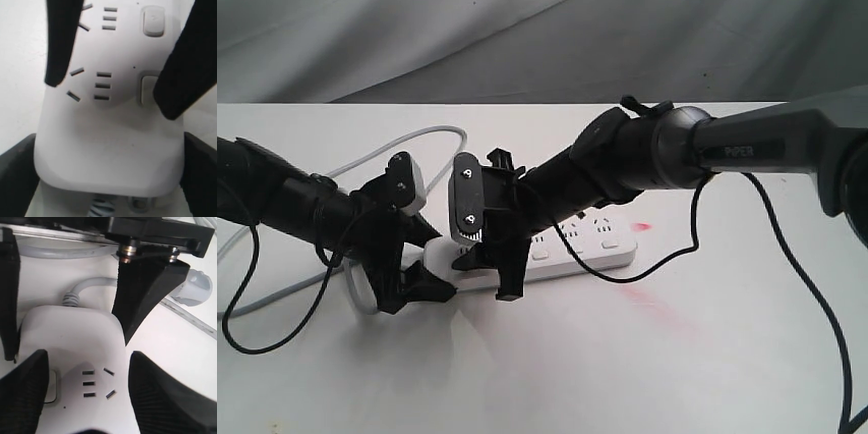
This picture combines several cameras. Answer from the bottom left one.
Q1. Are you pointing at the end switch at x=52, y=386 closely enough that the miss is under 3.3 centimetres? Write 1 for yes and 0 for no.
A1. 1

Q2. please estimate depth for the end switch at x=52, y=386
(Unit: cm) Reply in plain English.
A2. From where the picture was taken, the end switch at x=52, y=386 is about 12.8 centimetres away.

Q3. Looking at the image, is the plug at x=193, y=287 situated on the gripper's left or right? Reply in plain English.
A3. Relative to the gripper, the plug at x=193, y=287 is on the right.

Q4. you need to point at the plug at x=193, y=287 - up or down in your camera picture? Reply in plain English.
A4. In the wrist camera frame, the gripper points at the plug at x=193, y=287 by going up.

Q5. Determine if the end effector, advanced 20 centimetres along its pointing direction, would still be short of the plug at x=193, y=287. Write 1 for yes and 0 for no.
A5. 0

